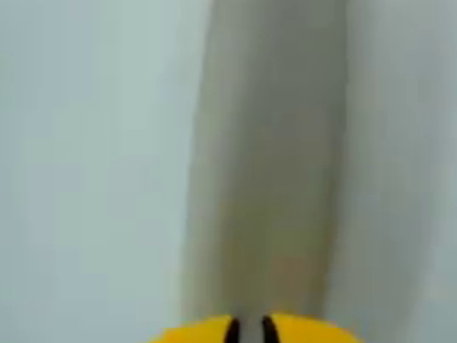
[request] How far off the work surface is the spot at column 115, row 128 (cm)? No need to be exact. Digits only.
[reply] 0
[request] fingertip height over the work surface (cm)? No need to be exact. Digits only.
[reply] 2
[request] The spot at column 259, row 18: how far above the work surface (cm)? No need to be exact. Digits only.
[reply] 2
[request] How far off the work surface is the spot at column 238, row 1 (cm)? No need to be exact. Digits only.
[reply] 2
